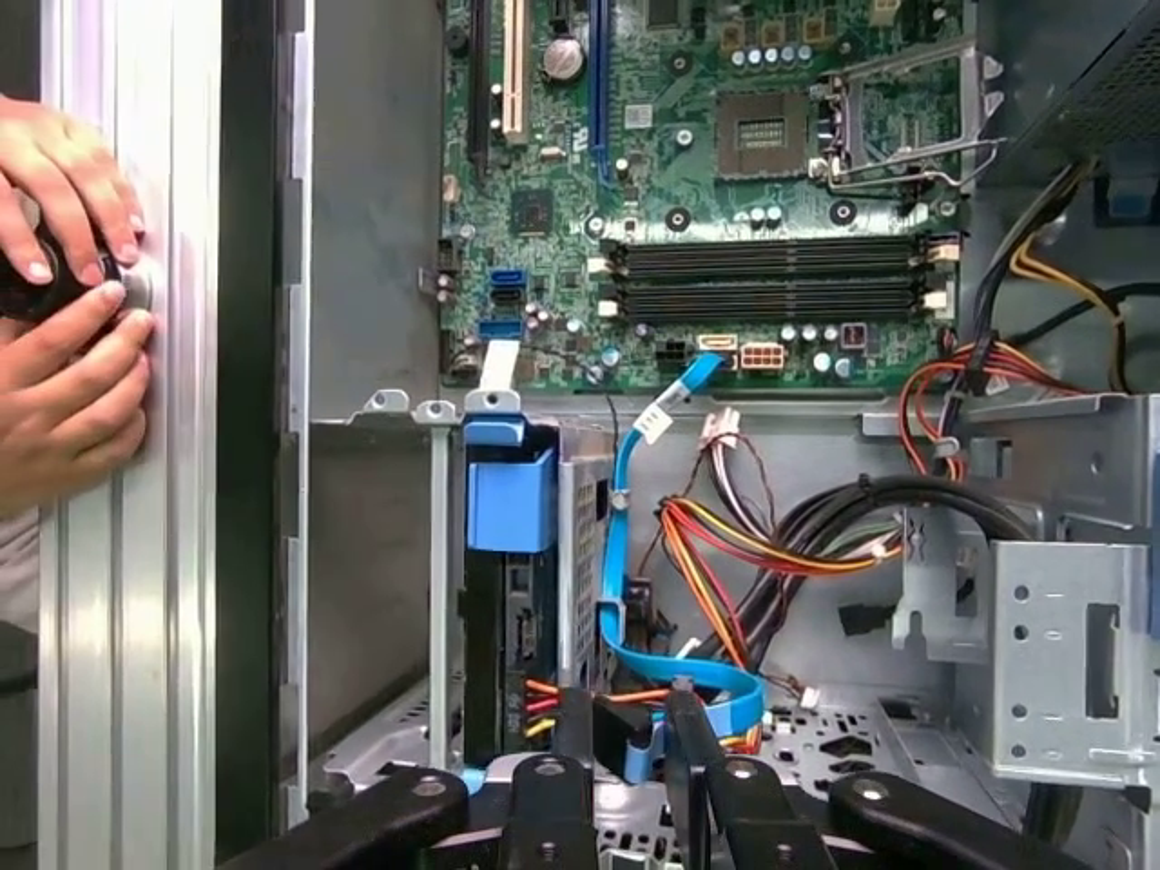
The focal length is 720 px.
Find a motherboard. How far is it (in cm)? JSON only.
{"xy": [682, 176], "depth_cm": 33.7}
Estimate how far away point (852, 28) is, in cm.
32.0
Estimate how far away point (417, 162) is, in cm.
34.2
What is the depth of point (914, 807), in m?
0.10
